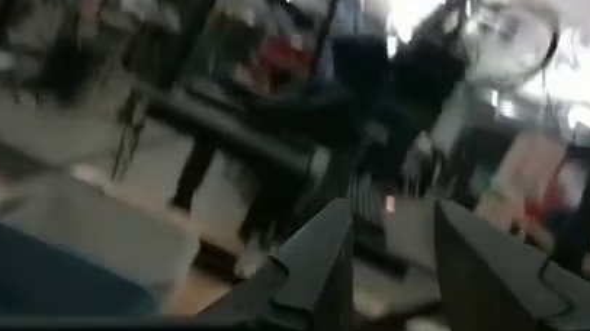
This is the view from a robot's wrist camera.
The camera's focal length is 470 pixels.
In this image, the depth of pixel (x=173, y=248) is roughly 60.5cm.
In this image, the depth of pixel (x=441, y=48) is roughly 49.2cm.
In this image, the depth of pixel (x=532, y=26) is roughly 382.7cm.
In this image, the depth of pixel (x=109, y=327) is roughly 3.8cm.
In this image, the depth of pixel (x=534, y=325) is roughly 5.8cm.
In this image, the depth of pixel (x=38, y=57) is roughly 440.6cm.
